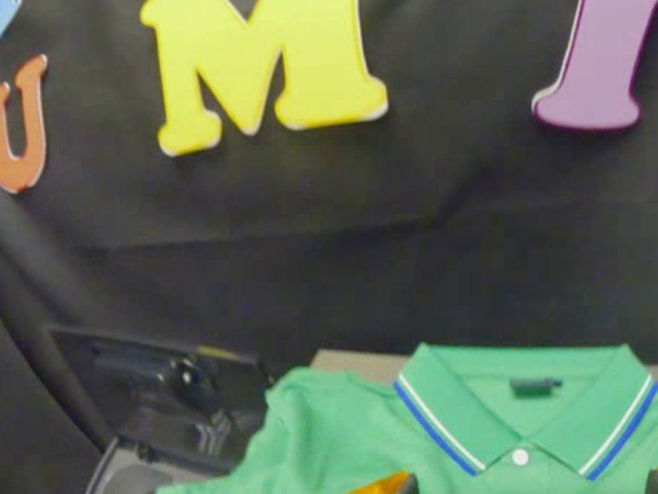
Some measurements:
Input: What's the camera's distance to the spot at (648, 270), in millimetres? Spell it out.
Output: five hundred twenty-two millimetres
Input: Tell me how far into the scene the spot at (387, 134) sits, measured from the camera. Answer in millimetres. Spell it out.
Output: five hundred seventy-two millimetres
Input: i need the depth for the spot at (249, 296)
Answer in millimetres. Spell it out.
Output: seven hundred eighty-six millimetres
